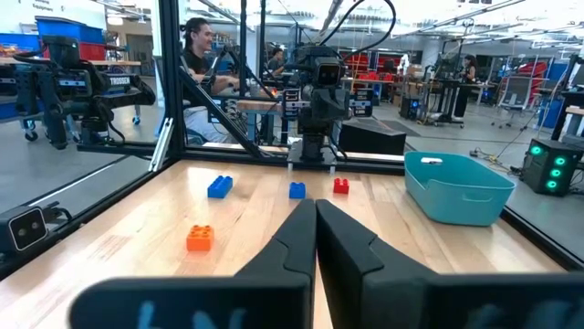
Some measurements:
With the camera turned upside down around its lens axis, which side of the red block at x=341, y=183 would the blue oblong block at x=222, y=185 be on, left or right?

right

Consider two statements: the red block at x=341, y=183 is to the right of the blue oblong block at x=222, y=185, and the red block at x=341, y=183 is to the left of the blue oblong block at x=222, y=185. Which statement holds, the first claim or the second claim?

the first claim

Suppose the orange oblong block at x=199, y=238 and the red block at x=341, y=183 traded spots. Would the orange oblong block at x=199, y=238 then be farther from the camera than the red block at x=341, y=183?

yes

